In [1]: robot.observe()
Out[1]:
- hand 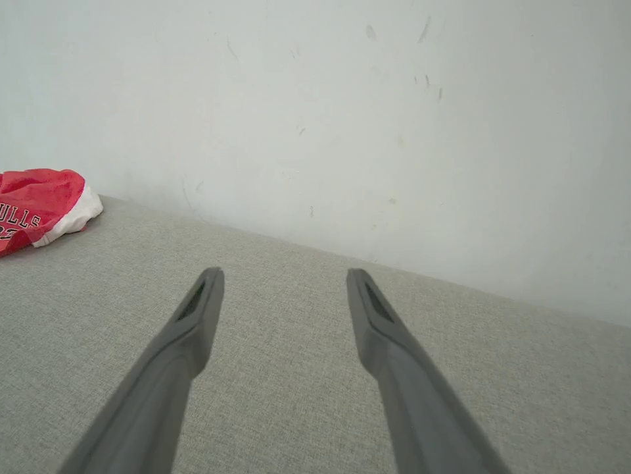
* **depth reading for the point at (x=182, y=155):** 58 centimeters
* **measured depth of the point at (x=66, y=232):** 38 centimeters
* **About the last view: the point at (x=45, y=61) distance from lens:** 59 centimeters
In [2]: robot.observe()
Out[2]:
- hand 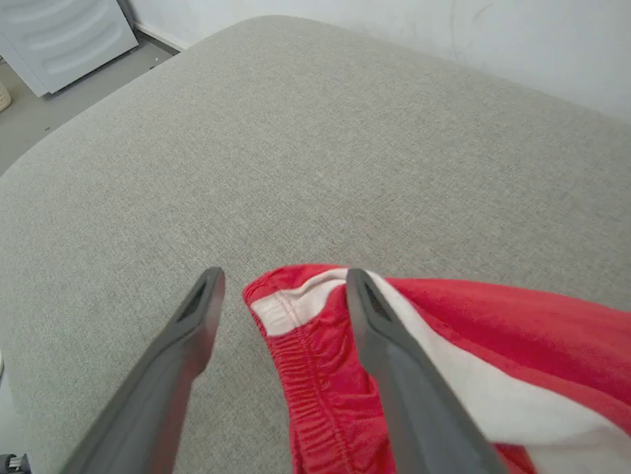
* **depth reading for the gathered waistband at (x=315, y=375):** 15 centimeters
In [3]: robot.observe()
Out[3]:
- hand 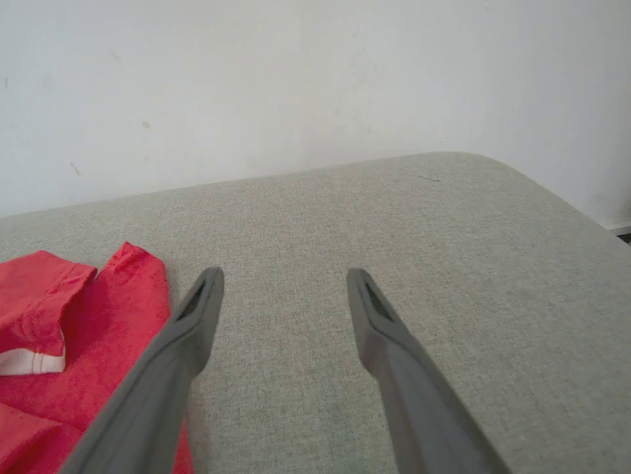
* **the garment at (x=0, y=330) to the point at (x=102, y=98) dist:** 36 centimeters
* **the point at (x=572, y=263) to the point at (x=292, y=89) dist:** 36 centimeters
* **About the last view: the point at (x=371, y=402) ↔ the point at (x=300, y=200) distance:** 22 centimeters
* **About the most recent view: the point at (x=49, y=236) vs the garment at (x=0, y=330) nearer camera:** the garment at (x=0, y=330)
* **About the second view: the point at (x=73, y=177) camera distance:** 31 centimeters
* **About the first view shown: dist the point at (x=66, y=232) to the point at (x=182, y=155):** 26 centimeters
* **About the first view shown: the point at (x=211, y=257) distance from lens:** 38 centimeters
